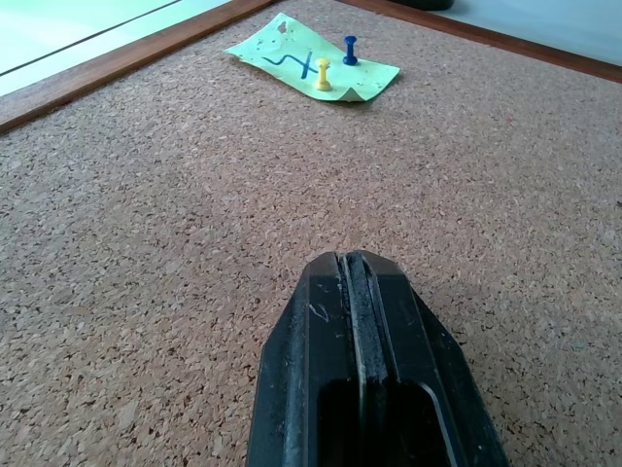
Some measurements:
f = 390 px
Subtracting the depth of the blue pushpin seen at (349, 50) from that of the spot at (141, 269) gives -3.4 inches.
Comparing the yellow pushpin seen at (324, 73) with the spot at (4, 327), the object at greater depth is the yellow pushpin seen at (324, 73).
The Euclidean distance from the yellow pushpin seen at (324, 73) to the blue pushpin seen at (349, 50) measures 1.1 inches.
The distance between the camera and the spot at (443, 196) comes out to 5.4 inches.
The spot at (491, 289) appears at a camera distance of 4.4 inches.
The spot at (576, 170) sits 6.1 inches from the camera.
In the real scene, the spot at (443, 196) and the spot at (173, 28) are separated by 6.8 inches, point to point.
